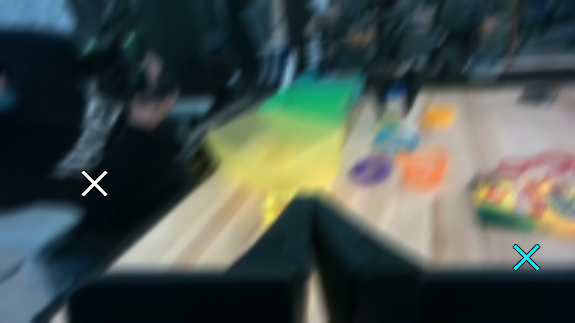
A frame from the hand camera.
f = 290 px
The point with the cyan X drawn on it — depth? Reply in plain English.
Roughly 24.8 cm.

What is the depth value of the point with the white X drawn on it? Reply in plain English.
Its depth is about 49.0 cm.

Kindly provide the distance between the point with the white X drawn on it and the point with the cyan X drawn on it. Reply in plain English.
Roughly 58.6 cm.

